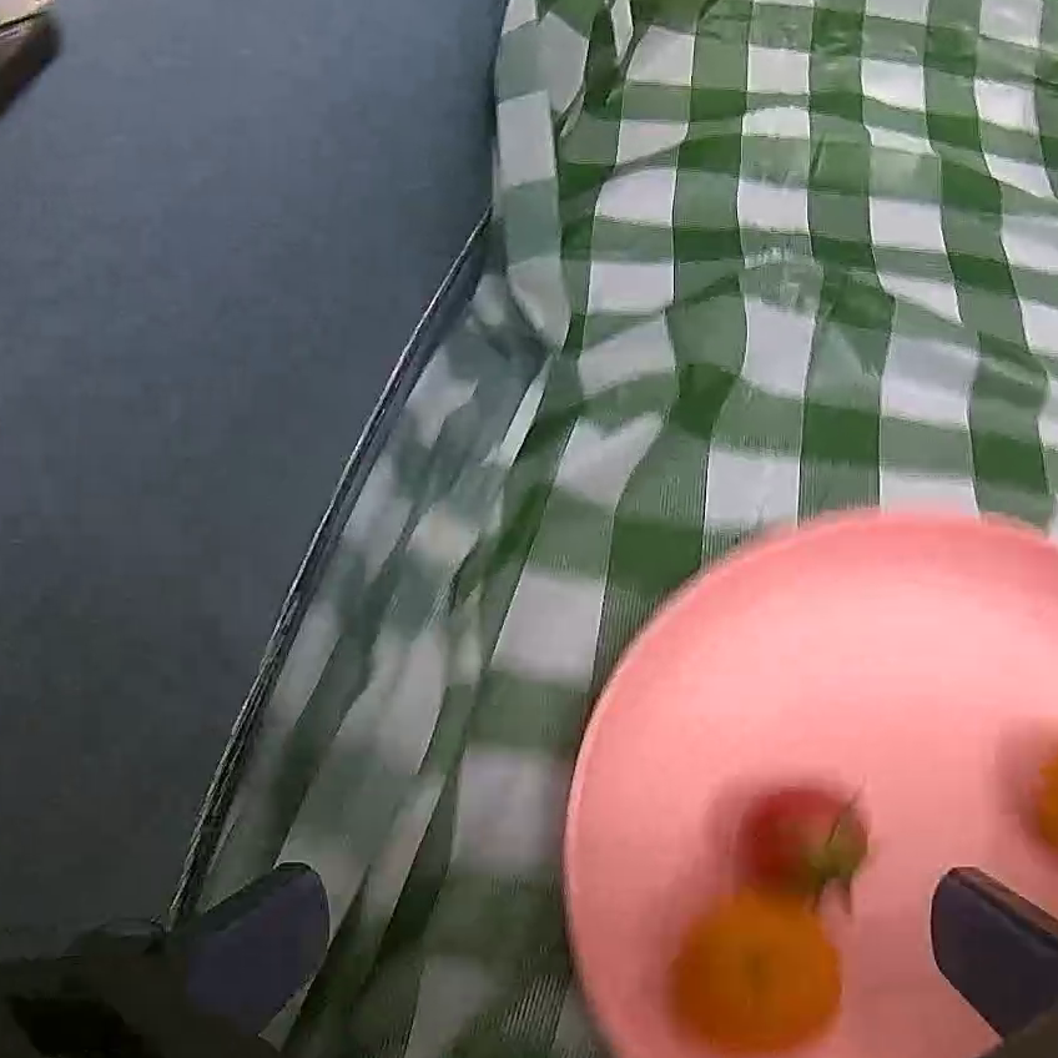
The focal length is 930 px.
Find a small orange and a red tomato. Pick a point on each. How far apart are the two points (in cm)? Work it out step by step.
Small orange: pixel (760, 962), depth ≈ 19.0 cm
Red tomato: pixel (801, 832), depth ≈ 21.5 cm
Offset across the image ≈ 2.7 cm
Depth offset = 21.5 − 19.0 = 2.5 cm
Distance = √(offset across the image² + depth offset²) = √(2.7² + 2.5²) = 3.7 cm
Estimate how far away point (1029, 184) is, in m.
0.374
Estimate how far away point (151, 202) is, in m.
0.172
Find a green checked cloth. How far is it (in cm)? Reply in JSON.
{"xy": [1037, 169], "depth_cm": 38.1}
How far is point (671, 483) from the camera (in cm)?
28.6
